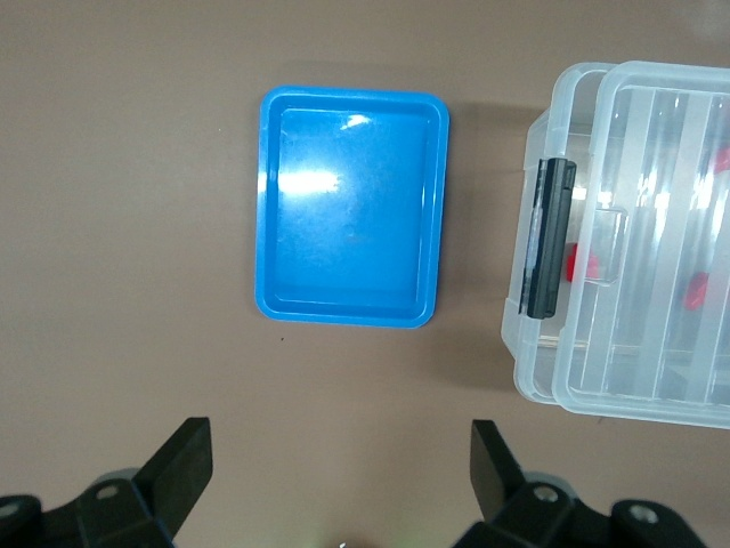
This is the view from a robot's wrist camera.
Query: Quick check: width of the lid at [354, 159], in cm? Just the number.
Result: 26.2
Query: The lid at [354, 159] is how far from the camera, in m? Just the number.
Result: 0.646
